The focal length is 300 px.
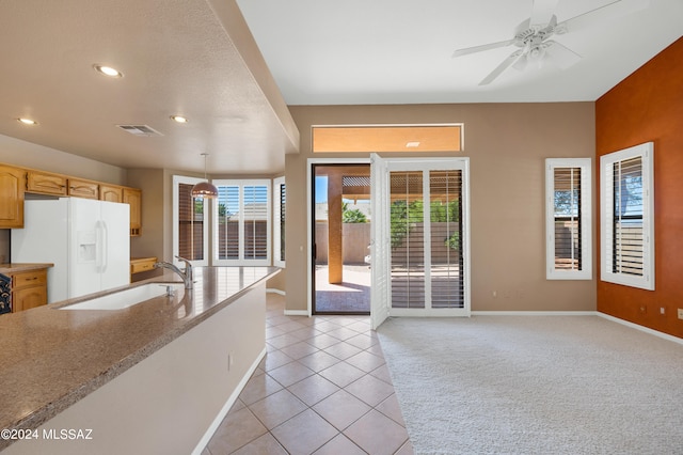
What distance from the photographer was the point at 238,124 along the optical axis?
10.0ft

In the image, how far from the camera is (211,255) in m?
5.98

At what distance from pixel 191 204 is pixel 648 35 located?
22.9ft

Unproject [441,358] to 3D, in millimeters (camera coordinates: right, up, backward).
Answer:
(988, -1295, -2934)

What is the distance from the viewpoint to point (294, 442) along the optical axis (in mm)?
1810

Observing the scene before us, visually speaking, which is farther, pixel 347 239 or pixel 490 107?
pixel 347 239

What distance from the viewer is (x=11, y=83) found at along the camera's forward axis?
2.23m

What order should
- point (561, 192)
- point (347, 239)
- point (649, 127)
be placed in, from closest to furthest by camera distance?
point (649, 127) < point (561, 192) < point (347, 239)

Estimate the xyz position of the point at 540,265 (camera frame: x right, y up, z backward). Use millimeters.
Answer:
(2893, -551, -4305)

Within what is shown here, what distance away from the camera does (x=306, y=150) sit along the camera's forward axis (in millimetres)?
4383

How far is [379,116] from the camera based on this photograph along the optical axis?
4.38m

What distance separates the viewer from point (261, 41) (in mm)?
3025

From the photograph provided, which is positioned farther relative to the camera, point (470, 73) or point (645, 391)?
point (470, 73)

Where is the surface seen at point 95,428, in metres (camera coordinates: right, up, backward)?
(-0.87, -0.71, -1.05)

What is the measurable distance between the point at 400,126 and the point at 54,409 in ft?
14.7

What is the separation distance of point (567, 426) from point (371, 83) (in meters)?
3.85

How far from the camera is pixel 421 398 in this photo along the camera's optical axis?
7.37ft

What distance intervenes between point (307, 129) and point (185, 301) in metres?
3.29

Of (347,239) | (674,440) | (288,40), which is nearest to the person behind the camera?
(674,440)

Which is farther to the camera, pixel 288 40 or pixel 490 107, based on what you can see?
pixel 490 107

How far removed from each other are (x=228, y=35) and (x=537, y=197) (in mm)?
4395

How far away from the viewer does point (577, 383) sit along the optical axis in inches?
95.8

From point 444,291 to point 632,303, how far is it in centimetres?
226
